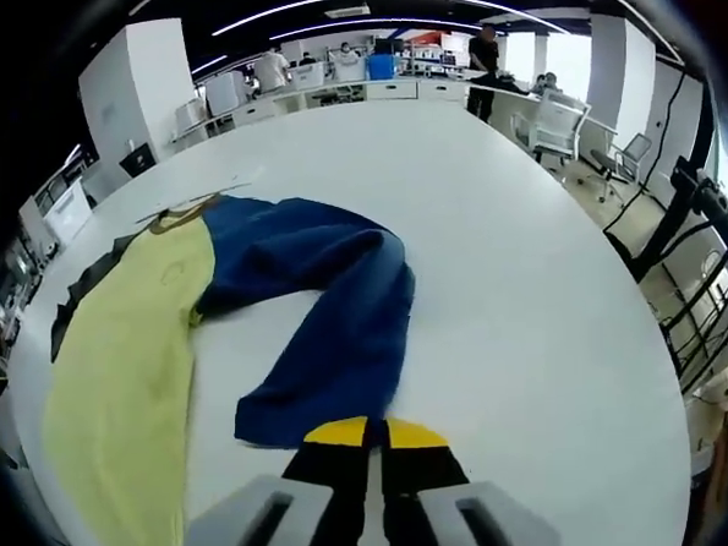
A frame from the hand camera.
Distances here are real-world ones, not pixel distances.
If I drew a straight line from point (404, 197) to point (501, 333), how long would it be? No need to be exact. -> 169 mm
Say which is nearer to the lens: point (289, 159) or point (404, 197). -> point (404, 197)
Estimate the distance between the camera and point (503, 370). No need to be exact. -> 124 mm
Give the depth of point (229, 159) relative to the camera. No need to be exact. -> 474 mm
